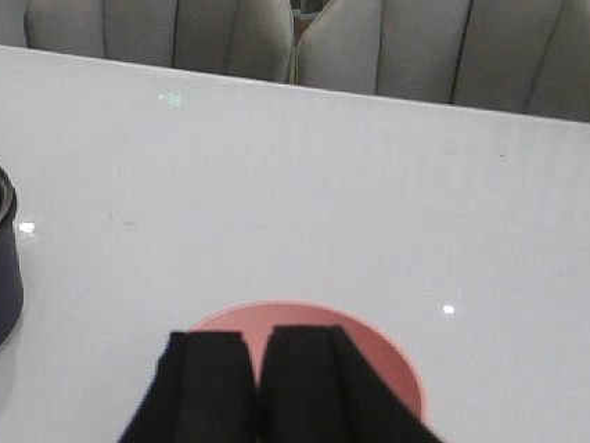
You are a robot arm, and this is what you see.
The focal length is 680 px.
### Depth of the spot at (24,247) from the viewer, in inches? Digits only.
21.3

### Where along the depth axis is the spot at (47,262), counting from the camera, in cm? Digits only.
52.6

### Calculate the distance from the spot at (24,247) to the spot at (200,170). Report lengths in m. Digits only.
0.198

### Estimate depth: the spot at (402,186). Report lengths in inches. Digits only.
26.6

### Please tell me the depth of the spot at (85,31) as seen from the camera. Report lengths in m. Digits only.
1.185

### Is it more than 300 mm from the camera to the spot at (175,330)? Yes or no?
yes

